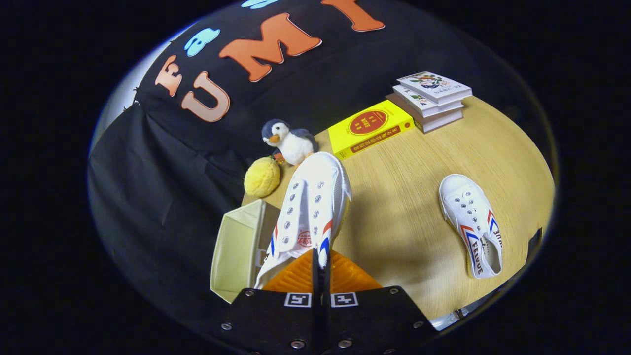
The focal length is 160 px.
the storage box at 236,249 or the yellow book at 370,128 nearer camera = storage box
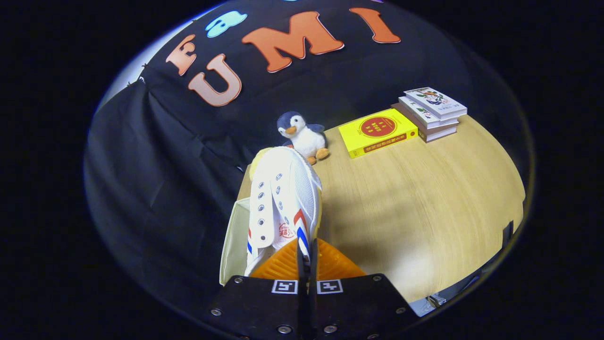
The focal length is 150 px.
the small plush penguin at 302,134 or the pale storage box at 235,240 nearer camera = pale storage box
